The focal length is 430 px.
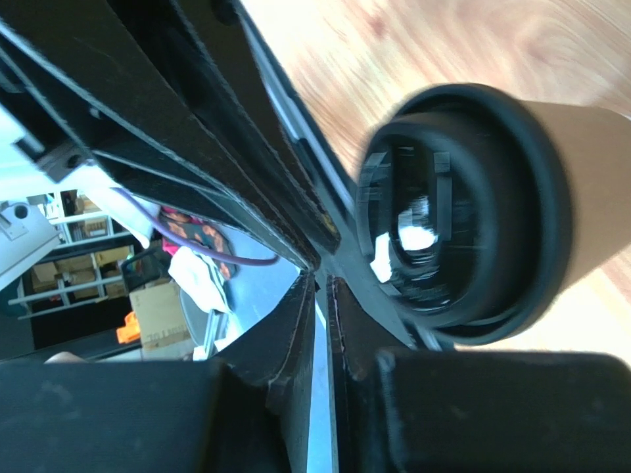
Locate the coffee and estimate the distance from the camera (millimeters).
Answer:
(489,211), 112 millimeters

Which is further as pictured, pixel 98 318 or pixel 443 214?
pixel 98 318

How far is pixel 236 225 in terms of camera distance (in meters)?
0.15

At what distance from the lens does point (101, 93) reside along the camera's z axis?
3.80 inches

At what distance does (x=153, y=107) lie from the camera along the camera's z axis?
0.10m

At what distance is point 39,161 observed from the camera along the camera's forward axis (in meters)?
0.14

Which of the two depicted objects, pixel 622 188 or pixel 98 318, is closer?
pixel 622 188

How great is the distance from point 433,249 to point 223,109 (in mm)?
76

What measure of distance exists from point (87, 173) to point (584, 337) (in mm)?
383

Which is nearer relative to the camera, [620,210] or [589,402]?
[589,402]

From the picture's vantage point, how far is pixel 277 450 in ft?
0.21

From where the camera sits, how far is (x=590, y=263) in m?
0.13

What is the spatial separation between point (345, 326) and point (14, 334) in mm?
5110

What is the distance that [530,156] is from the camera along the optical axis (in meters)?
0.11

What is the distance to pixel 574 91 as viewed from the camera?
0.621 feet

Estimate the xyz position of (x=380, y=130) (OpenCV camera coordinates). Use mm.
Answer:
(22, -36, 142)

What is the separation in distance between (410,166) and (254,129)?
51 millimetres

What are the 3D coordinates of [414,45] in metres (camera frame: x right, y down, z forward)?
(0.064, -0.123, 0.270)
